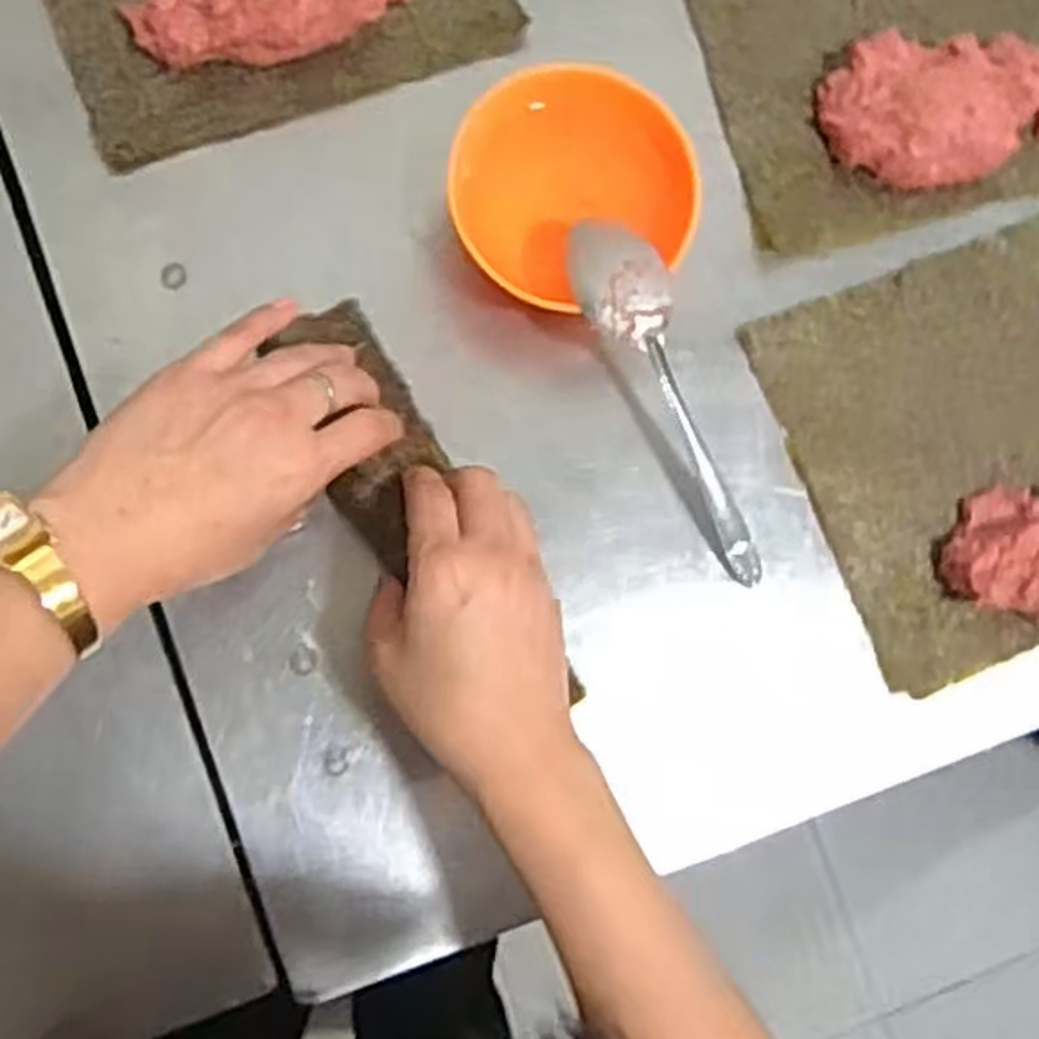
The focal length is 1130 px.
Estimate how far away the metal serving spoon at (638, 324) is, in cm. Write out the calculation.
Opposite edges: (584, 222), (762, 577)
Real span across the view ≈ 17.0 cm
Apparent span = √((762 − 584)² + (577 − 222)²) = 397 px
Depth = focal length × real span ÷ apparent span = 1130 × 17.0 ÷ 397 = 48.4 cm
